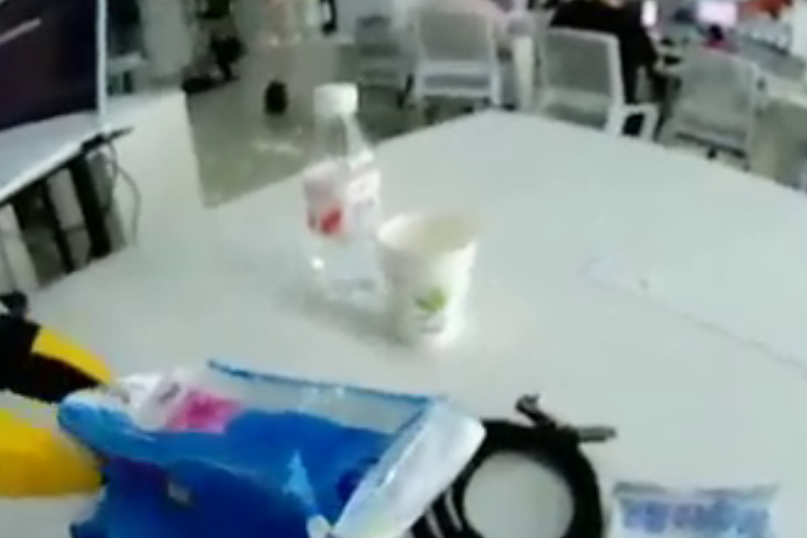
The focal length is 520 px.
the cup at pixel (x=441, y=282) maximum length (inches):
3.8
